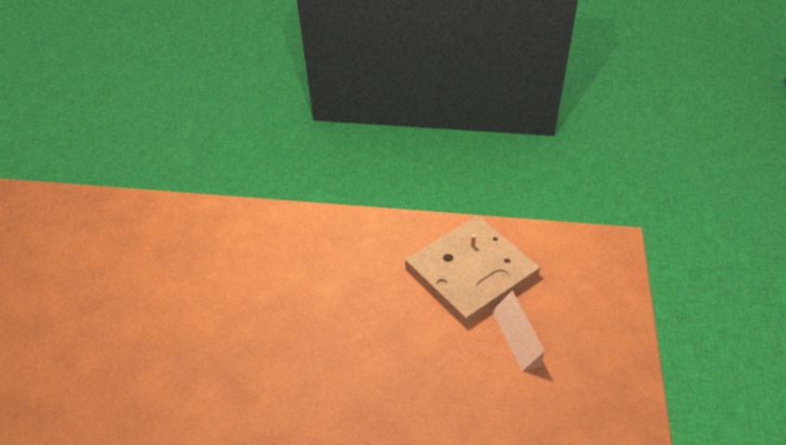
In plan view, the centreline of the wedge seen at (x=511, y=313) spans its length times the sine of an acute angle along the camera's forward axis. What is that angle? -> 73 degrees
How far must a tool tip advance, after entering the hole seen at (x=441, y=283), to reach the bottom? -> 0.005 m
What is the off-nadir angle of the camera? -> 43 degrees
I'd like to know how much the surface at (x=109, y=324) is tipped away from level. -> 0 degrees
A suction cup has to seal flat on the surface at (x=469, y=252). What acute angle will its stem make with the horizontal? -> 90 degrees
